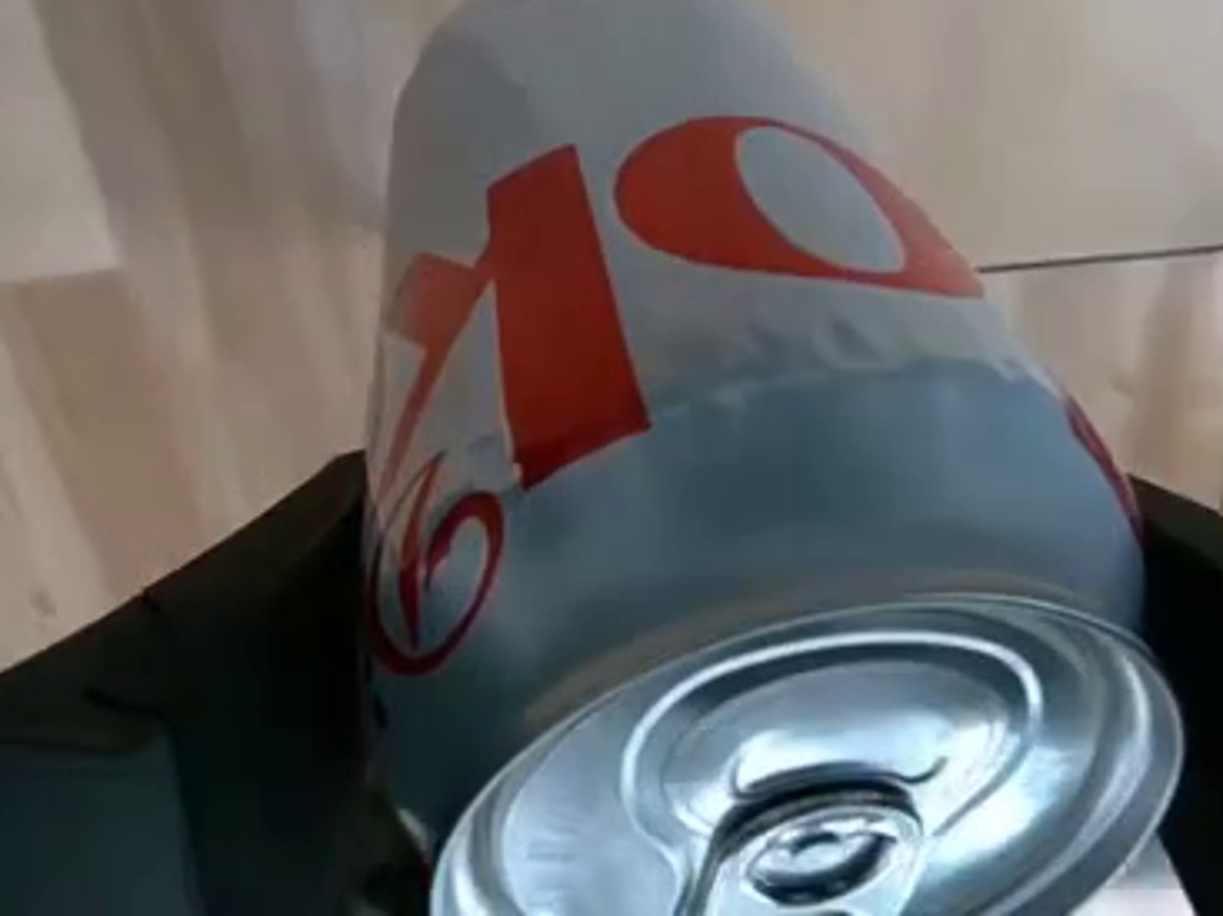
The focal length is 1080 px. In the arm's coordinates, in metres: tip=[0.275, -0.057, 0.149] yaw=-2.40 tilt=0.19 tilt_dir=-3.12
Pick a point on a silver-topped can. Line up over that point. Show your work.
Silver-topped can: at (761, 677)
Spot straight below the gripper: (759, 499)
Gap right in the image ≈ -0.008 m
Gap up in the image ≈ 0.013 m (measured parallel to the ground, though from here the point appears below the landing spot)
Image right, in the arm's axes = (cos(yaw), sin(yaw)) = (cos(-2.40), sin(-2.40)) = (-0.737, -0.675)
Image up, in the arm's axes = (-sin(yaw), cos(yaw)) = (0.675, -0.737)
Move = gap right * image right + gap up * image up = -0.008 * (-0.737, -0.675) + 0.013 * (0.675, -0.737) = (0.015, -0.004) m
Goal = tip + move = (0.275, -0.057) + (0.015, -0.004) = (0.290, -0.061) m
Distance to move = sqrt(0.015^2 + (-0.004)^2) = 0.016 m
Already lined up (within 0.02 m)? 0.016 < 0.02, so yes
